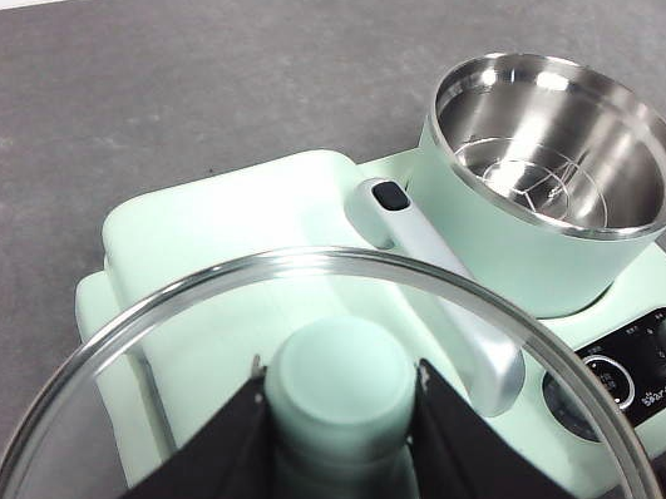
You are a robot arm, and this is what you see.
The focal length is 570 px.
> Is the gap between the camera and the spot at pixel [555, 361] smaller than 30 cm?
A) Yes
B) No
A) Yes
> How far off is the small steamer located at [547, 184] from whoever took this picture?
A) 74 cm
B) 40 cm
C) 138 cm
B) 40 cm
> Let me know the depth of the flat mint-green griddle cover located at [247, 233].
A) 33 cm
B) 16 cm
A) 33 cm
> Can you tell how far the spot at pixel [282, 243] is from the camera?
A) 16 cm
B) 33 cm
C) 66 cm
B) 33 cm
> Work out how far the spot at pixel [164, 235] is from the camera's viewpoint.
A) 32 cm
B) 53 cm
A) 32 cm
